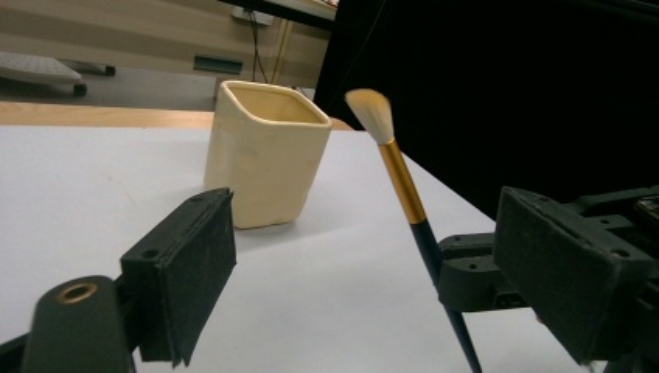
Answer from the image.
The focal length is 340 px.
Point to the brush, then give the depth in inches.
(400, 179), 4.7 inches
Where in the image can you see the cream square cup?
(264, 156)
Has pixel (114, 249) got more than 5 inches of space between it and the camera? (yes/no)
Yes.
